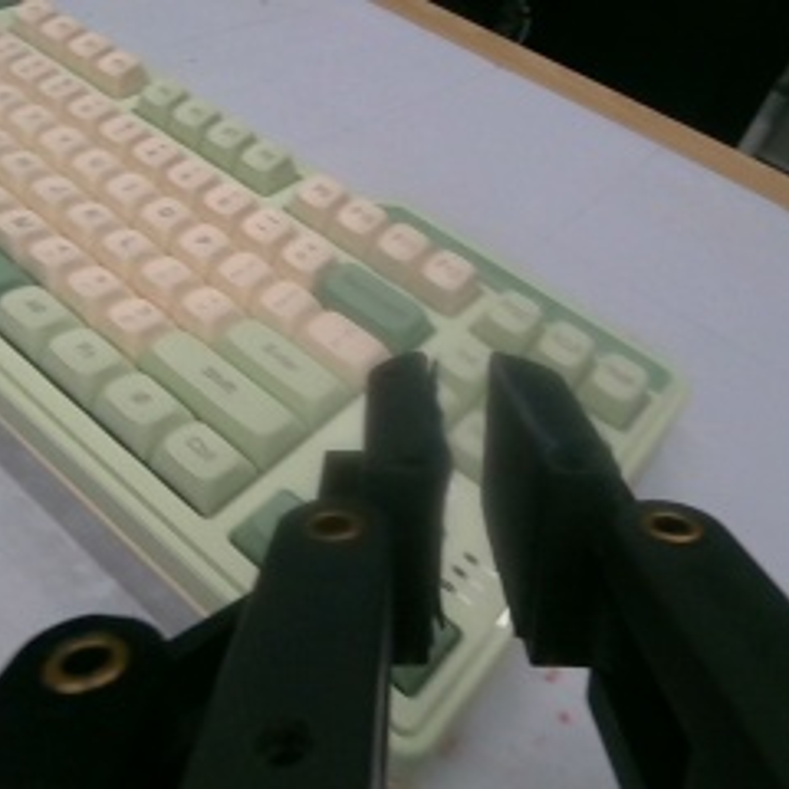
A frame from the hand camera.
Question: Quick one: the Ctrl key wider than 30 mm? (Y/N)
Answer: N

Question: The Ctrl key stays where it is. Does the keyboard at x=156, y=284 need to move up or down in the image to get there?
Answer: Down

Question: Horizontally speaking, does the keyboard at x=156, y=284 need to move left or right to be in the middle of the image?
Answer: Right

